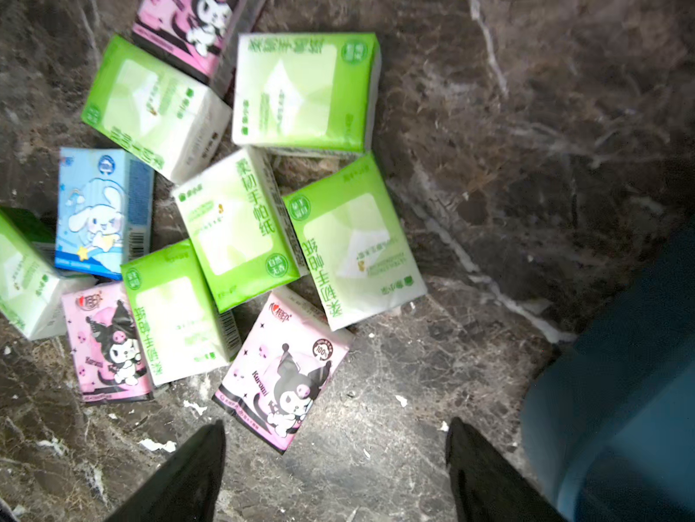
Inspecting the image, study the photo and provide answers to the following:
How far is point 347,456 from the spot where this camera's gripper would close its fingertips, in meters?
0.112

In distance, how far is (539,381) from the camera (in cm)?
15.6

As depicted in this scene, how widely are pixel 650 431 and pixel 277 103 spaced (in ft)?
0.822

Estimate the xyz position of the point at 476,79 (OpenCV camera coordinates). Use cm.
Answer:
(6.9, -9.1, 16.4)

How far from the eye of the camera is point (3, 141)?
211 mm

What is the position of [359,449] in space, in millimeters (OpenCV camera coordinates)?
(7, 112, 184)

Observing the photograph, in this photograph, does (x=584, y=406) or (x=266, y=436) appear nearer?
(x=584, y=406)

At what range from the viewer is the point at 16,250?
7.07 inches

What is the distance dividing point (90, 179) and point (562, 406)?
0.894ft

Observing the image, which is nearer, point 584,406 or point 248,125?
point 584,406

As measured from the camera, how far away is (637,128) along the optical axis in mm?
155

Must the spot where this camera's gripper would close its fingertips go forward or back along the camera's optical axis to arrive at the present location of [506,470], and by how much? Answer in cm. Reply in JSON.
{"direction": "back", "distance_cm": 2.2}

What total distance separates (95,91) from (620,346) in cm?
28.9

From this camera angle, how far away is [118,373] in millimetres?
175

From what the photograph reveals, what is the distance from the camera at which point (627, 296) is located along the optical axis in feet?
0.470

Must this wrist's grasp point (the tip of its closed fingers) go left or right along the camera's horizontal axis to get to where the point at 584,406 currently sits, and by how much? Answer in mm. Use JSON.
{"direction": "right", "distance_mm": 96}

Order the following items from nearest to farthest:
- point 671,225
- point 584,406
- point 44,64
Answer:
point 584,406 → point 671,225 → point 44,64

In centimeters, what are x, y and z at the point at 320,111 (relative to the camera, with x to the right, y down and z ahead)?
(-1.4, -6.9, 14.7)

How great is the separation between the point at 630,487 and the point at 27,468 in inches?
16.81

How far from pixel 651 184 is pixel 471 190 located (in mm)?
84

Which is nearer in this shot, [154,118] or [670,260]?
[670,260]

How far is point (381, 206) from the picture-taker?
0.147m

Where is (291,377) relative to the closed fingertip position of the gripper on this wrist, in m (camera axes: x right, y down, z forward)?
(-0.026, 0.006, 0.062)

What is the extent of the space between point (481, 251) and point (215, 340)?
15.9 cm

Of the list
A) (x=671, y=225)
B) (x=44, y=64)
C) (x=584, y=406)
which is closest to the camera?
(x=584, y=406)

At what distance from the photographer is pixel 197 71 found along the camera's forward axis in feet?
0.527

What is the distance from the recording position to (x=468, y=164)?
0.167 meters
